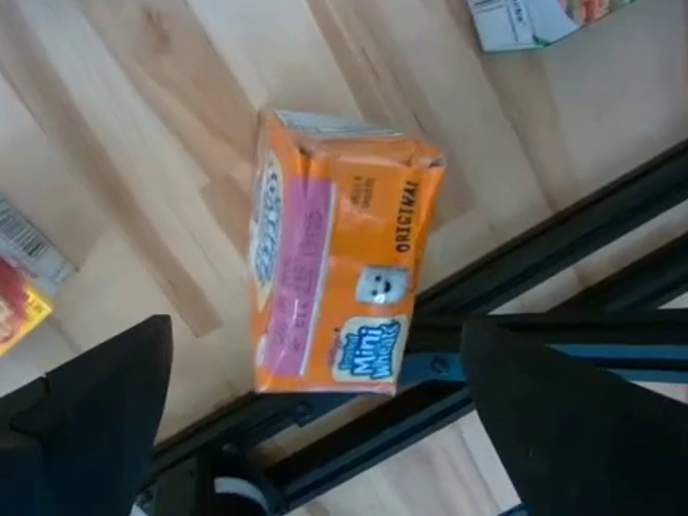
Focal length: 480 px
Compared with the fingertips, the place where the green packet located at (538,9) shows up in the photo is higher.
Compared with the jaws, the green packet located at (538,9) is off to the right.
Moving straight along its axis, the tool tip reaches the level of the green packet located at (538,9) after 110 mm.
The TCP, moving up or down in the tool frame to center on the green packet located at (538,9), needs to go 82 mm up.
